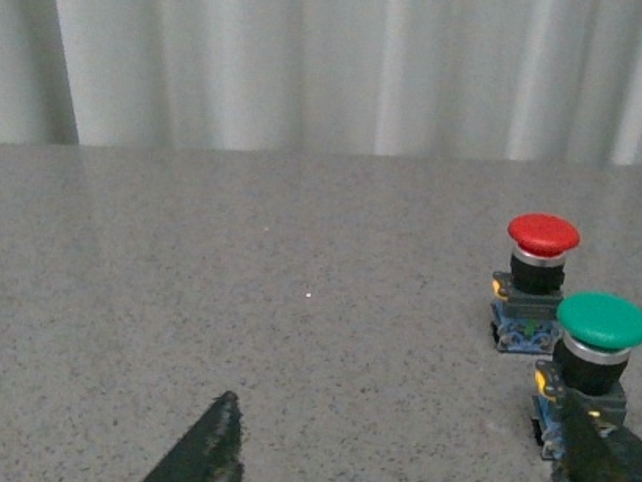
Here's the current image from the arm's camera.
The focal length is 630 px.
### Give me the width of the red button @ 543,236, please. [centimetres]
3.6 centimetres

